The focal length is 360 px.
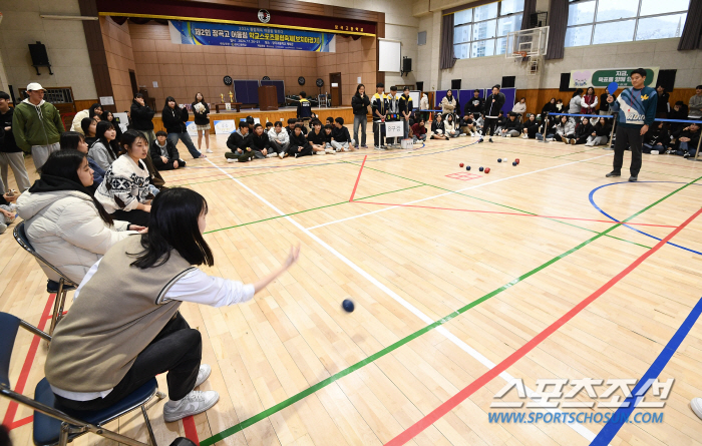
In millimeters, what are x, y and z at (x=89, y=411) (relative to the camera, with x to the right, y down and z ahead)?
(-1012, 731, 1377)

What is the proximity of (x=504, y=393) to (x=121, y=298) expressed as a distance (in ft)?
6.53

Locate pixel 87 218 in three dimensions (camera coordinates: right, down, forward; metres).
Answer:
(-1.61, -0.02, 2.17)

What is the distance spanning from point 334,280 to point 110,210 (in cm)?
224

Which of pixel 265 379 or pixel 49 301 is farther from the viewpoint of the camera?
pixel 49 301

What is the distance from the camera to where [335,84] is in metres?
20.2

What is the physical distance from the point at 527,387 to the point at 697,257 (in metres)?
2.90

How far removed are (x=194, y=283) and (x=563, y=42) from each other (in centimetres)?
1707

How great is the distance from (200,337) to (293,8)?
15548 mm

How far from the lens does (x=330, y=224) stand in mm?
4625

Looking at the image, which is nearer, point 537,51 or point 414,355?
point 414,355

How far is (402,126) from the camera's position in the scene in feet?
33.7

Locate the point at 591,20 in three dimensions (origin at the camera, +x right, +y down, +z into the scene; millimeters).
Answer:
(8955, -7553, 13250)

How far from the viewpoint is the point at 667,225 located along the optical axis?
4.32 m

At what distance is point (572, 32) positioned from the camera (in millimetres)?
13859

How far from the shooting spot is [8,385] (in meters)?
1.22

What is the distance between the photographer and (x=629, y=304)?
9.20ft

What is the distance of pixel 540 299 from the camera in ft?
9.51

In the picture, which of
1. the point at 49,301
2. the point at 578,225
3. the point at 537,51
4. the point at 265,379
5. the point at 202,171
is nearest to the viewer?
the point at 265,379

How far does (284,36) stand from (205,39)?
309cm

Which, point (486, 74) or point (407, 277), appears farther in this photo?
point (486, 74)

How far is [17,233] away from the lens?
6.69ft

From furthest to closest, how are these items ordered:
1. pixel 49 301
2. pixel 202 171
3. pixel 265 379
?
pixel 202 171
pixel 49 301
pixel 265 379
